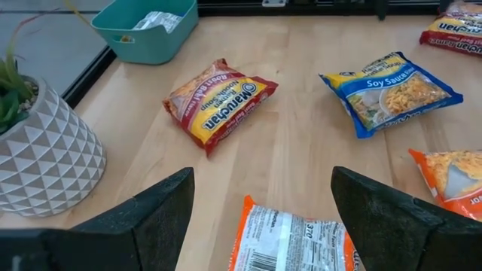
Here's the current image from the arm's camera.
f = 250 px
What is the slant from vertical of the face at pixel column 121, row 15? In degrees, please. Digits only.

5

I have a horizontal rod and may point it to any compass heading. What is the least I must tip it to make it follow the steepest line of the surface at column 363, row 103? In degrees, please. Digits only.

23

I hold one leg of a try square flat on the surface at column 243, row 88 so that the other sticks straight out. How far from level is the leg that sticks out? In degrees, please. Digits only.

76

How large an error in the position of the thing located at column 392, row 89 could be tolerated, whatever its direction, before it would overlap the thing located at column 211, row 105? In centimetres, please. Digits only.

6.0

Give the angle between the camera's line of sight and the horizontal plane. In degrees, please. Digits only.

52

